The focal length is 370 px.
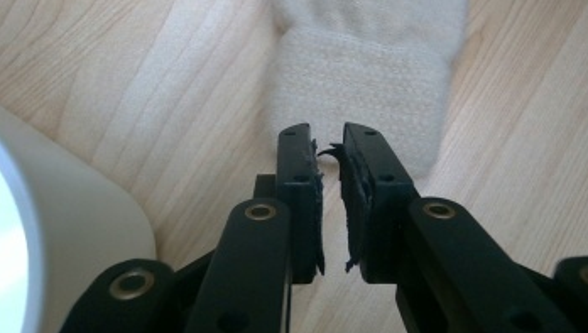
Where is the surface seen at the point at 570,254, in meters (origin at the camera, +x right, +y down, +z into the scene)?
(0.128, 0.041, 0.165)

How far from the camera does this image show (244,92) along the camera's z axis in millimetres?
163

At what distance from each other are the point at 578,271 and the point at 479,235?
0.64 inches

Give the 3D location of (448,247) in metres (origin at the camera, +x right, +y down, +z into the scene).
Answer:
(0.027, 0.014, 0.064)

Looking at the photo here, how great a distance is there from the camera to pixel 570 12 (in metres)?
0.185

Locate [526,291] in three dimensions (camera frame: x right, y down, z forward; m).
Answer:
(0.035, 0.019, 0.054)

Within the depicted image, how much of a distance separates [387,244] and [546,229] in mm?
126

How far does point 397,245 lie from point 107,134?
128 mm

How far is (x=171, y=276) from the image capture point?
63 mm

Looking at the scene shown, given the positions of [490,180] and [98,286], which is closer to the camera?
[98,286]

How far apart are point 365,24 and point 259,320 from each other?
0.157 metres

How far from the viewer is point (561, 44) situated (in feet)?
0.595

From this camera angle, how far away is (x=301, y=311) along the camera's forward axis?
15.0 cm

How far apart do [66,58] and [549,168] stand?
0.736ft

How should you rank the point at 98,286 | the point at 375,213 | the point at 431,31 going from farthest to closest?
the point at 431,31, the point at 375,213, the point at 98,286

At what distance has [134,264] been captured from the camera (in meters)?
0.065

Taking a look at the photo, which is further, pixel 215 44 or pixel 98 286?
pixel 215 44

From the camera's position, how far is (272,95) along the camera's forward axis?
0.164 m

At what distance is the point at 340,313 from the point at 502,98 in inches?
4.96

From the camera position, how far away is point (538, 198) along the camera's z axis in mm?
167

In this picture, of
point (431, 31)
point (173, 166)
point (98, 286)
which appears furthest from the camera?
point (431, 31)

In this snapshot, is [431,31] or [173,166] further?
[431,31]

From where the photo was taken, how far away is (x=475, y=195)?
16.5 centimetres
